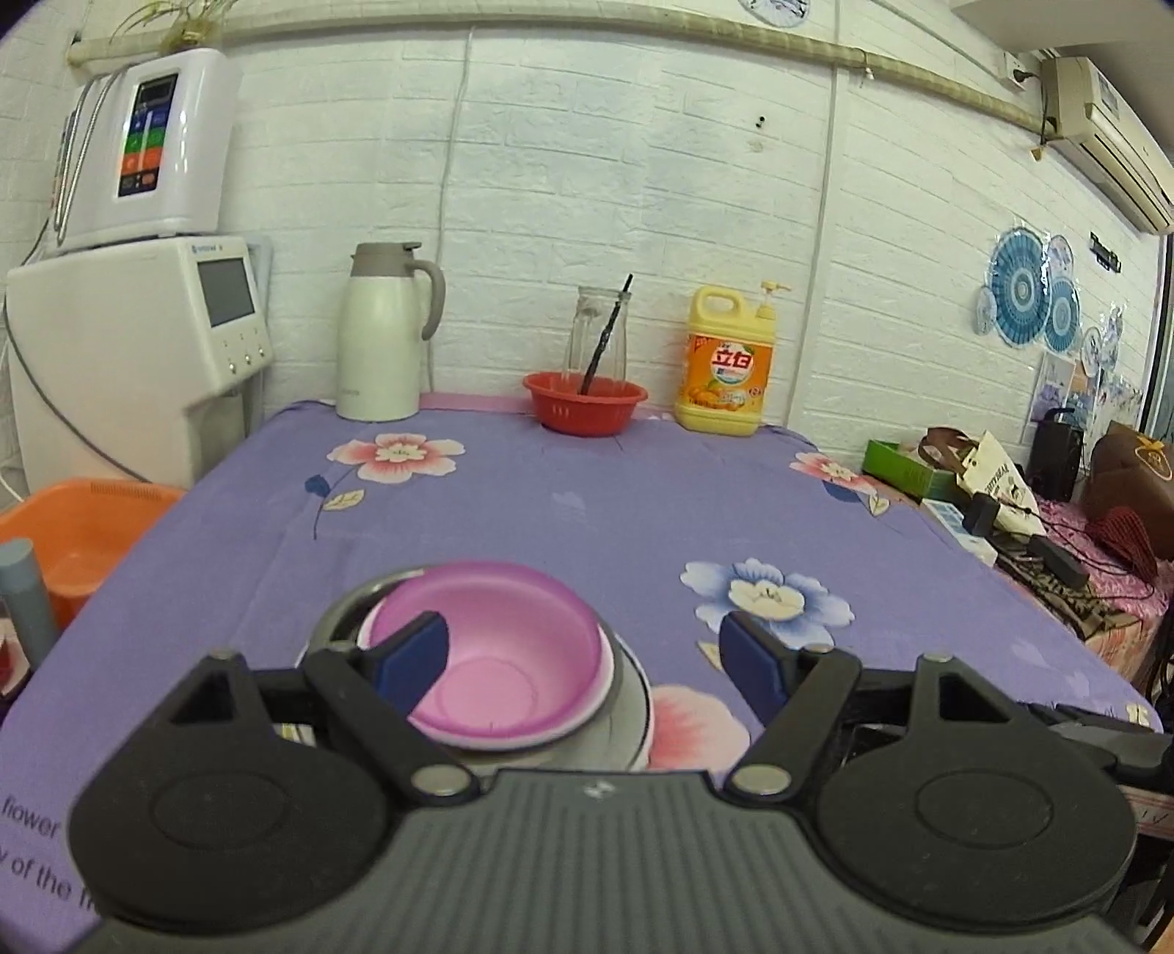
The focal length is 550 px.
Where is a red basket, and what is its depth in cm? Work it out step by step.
Position in the image: (601, 412)
Endpoints: (532, 399), (632, 412)
Span in pixels = √((632 − 532)² + (412 − 399)²) = 101 px
True span ≈ 14.2 cm
Depth = focal length × true span / span in pixels = 550 × 14.2 / 101 = 77.3 cm
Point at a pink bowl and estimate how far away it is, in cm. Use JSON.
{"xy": [532, 667], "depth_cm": 24.4}
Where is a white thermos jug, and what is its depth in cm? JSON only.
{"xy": [389, 319], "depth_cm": 69.0}
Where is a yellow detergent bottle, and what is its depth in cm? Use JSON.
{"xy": [731, 343], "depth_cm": 82.9}
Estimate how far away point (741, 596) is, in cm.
42.4
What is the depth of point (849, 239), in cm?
90.9
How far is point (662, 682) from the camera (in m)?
0.318
